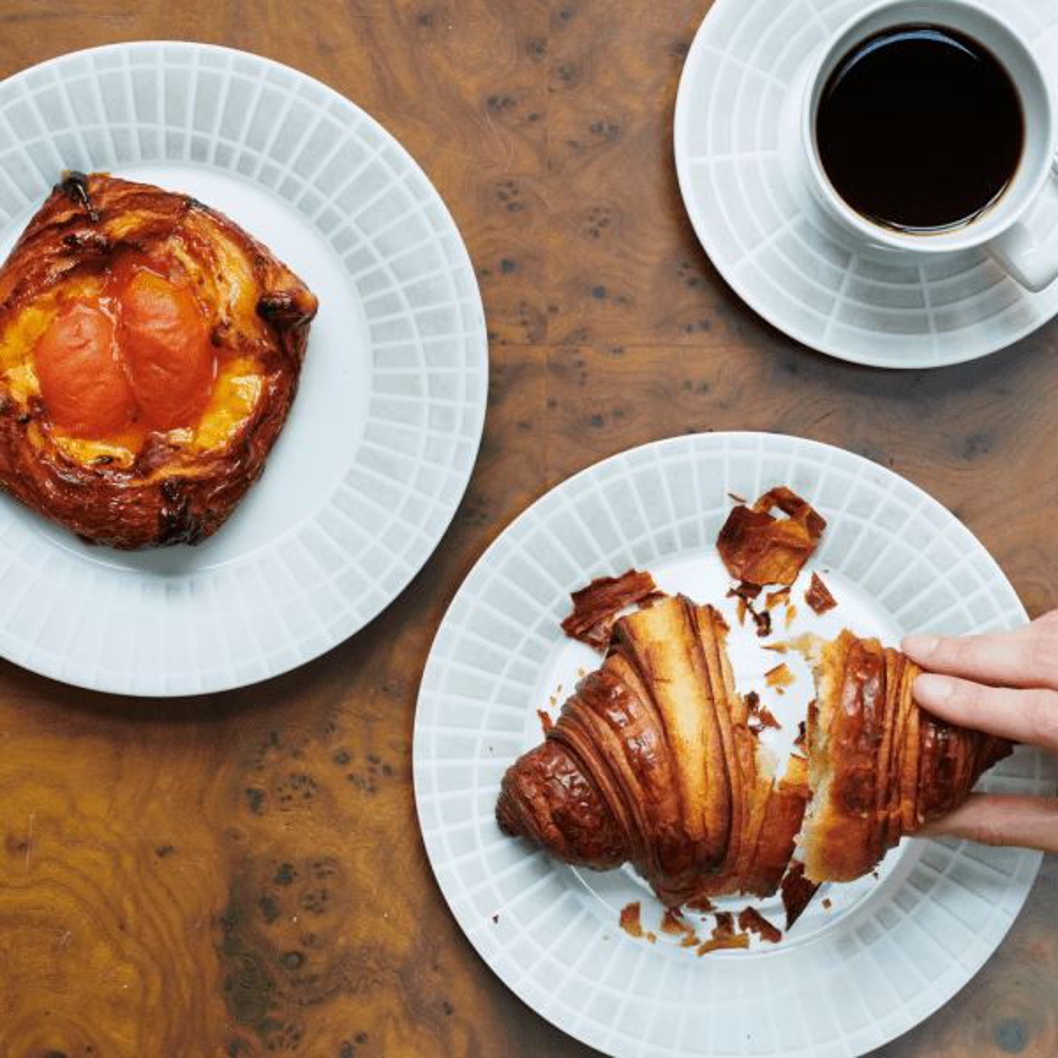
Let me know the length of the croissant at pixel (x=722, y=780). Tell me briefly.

6.3 inches or so.

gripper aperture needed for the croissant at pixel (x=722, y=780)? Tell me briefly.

Approximately 3.6 inches.

